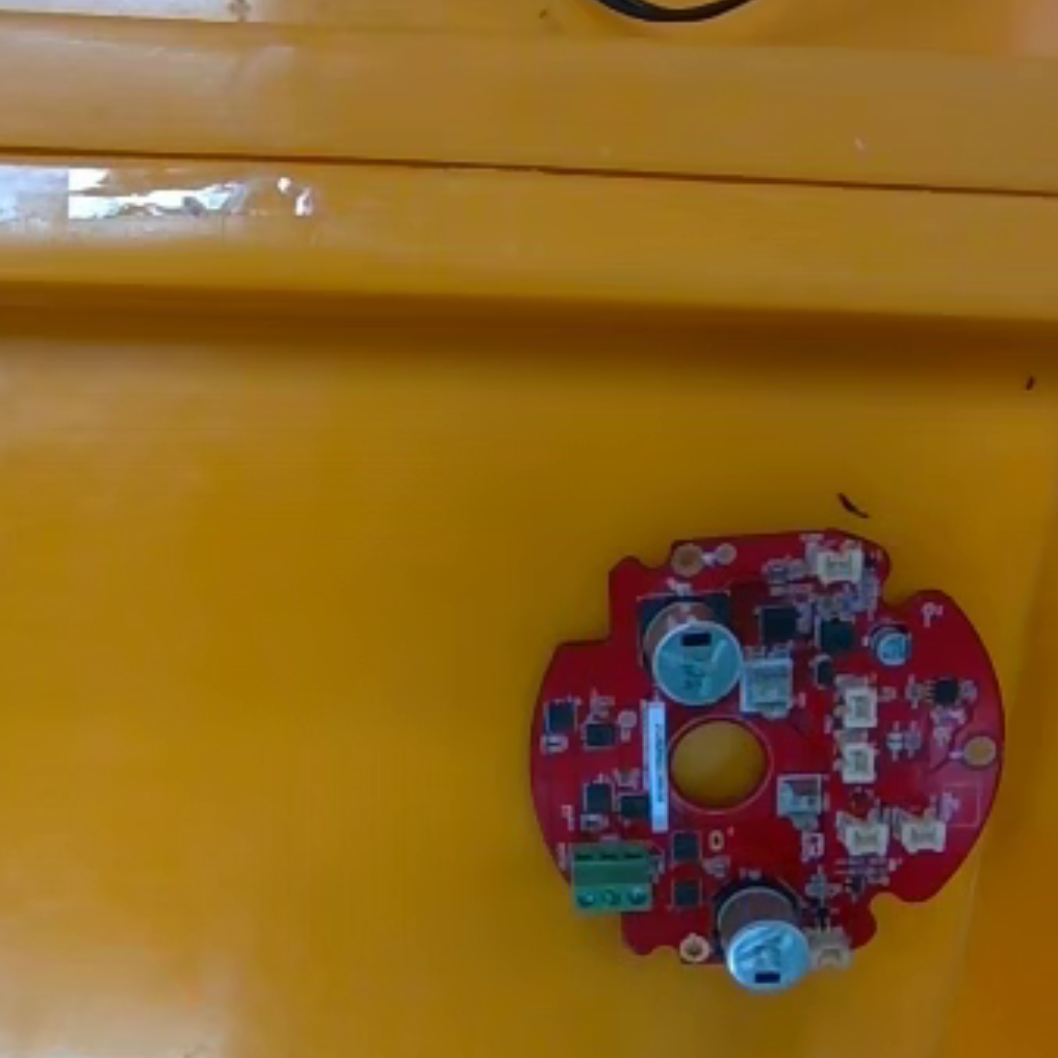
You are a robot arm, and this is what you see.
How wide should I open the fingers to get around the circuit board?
91 millimeters
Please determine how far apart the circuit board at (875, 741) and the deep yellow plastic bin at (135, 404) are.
154 millimeters
